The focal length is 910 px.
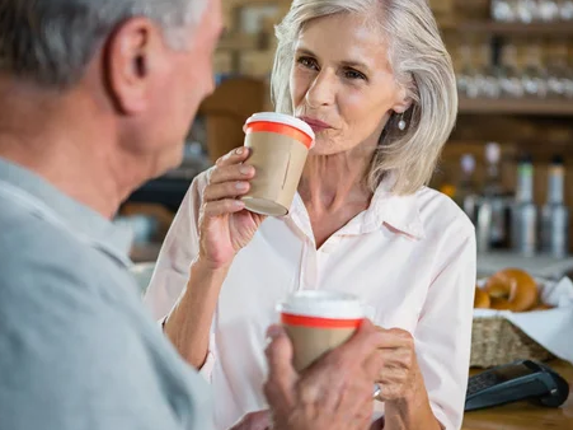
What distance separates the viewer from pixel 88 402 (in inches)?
29.8

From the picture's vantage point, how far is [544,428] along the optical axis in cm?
173

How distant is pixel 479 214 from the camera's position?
13.9ft

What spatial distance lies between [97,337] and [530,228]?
362cm

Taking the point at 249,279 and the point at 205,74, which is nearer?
the point at 205,74

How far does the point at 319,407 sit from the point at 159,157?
330 mm

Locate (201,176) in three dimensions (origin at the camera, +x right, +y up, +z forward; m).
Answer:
(-0.17, 0.08, 1.88)

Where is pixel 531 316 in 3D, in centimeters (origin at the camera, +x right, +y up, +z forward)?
(55, -23, 205)

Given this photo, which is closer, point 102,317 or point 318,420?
point 102,317

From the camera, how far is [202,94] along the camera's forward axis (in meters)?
1.01

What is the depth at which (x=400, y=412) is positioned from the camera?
1.56 metres

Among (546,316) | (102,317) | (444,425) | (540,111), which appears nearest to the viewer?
(102,317)

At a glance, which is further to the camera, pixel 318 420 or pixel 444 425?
pixel 444 425

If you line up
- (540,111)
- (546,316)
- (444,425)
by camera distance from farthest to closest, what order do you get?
(540,111) → (546,316) → (444,425)

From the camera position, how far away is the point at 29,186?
2.78ft

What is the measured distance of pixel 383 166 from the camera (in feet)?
6.35

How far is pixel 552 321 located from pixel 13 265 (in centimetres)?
156

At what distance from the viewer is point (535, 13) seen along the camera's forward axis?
4347mm

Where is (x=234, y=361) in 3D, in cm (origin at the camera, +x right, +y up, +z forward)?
(-10, -29, 182)

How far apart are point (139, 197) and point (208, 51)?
12.8 feet

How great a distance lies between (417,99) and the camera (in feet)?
6.48

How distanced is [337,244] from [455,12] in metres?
3.24

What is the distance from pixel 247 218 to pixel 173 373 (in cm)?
82
